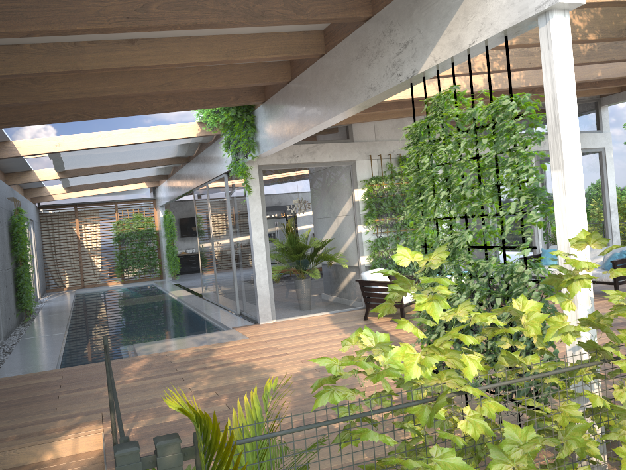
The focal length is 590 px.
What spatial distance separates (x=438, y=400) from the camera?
2.36 meters

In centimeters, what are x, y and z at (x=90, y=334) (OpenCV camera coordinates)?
(-415, 185, 1095)

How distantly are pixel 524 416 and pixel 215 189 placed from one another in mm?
8814

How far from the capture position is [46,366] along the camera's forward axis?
314 inches

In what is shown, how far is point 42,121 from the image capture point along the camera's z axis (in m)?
7.43

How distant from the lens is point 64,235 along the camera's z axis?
2173cm

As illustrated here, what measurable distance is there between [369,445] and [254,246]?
591 cm

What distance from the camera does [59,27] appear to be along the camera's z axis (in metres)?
4.35

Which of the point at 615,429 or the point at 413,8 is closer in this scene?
the point at 615,429

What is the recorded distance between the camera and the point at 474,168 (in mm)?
4119

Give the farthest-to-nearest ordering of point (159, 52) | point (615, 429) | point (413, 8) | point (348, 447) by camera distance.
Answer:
point (159, 52), point (413, 8), point (348, 447), point (615, 429)

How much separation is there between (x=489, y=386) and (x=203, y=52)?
4.56 metres

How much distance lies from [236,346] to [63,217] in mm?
15919

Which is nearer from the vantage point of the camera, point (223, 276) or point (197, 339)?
point (197, 339)

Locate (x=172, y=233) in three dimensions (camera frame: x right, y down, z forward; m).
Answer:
(-4.84, -0.05, 20.24)

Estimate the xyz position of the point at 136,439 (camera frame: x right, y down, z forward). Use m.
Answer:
(-1.42, 1.65, 4.74)

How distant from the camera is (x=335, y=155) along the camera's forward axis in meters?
10.3

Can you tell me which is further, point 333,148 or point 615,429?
point 333,148

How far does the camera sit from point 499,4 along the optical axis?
3698 mm

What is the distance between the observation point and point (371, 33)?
17.4 feet

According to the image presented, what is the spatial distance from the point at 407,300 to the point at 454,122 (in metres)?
4.12

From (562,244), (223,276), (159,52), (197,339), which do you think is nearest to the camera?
(562,244)

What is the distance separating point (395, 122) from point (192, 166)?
18.8ft
